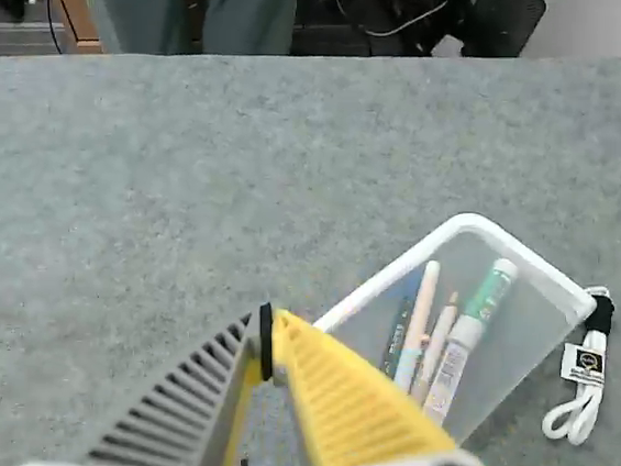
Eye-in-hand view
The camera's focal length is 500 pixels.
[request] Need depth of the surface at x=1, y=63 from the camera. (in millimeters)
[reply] Roughly 468 mm.
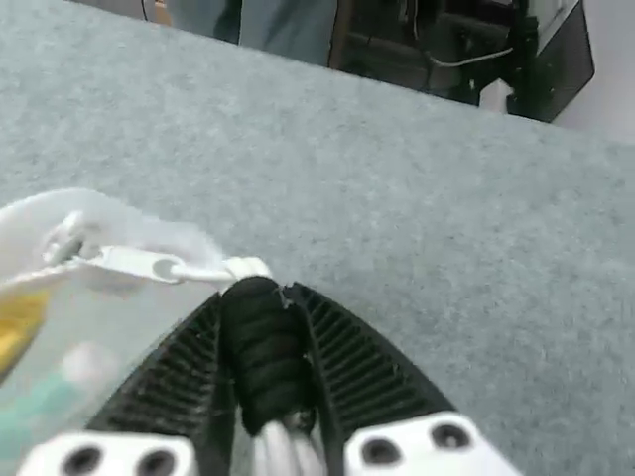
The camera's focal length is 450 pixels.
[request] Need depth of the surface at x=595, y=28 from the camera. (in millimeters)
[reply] Roughly 950 mm.
